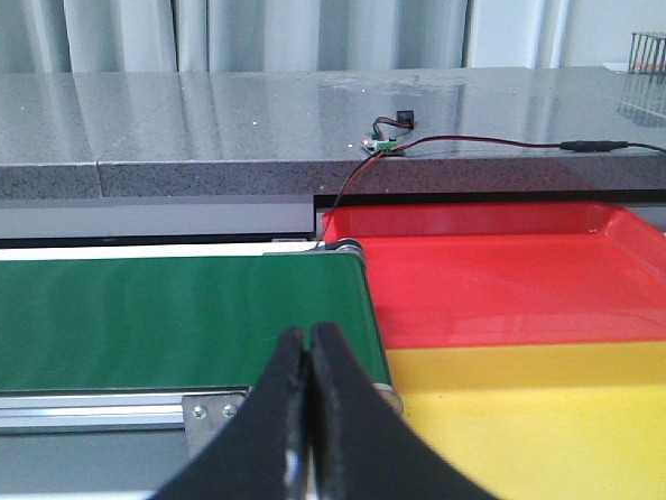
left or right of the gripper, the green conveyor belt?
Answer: Left
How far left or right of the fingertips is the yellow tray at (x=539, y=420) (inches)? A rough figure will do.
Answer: Right 6 in
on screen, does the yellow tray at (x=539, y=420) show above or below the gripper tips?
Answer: Below
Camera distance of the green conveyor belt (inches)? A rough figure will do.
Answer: 14 in
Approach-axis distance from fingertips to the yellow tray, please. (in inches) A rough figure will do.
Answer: 8 in
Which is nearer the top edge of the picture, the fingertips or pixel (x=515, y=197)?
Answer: Pixel (x=515, y=197)
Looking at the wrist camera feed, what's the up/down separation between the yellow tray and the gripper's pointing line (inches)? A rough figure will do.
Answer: Down 7 in
